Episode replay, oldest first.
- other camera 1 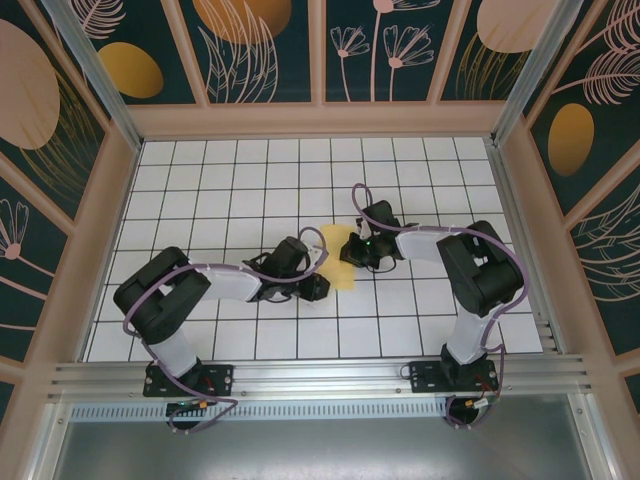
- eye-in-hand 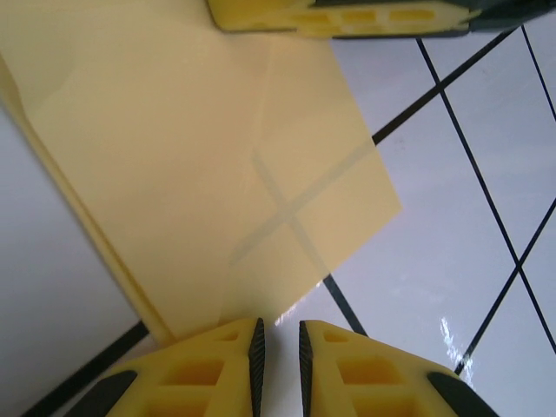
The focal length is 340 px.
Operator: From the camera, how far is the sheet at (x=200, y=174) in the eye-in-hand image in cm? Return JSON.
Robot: {"result_cm": 9.2}
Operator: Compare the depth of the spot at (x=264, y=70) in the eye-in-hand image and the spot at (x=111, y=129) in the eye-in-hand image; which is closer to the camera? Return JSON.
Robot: {"result": "spot at (x=111, y=129) in the eye-in-hand image"}
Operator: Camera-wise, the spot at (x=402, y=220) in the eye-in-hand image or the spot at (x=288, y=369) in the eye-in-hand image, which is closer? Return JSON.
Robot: {"result": "spot at (x=288, y=369) in the eye-in-hand image"}
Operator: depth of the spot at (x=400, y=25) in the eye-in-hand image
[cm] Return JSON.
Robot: {"result_cm": 8.9}
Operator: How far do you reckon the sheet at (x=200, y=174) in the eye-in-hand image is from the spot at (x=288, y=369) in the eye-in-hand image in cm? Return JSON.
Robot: {"result_cm": 6.2}
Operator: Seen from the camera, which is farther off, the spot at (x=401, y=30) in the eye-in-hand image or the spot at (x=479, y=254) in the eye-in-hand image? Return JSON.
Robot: {"result": "spot at (x=479, y=254) in the eye-in-hand image"}
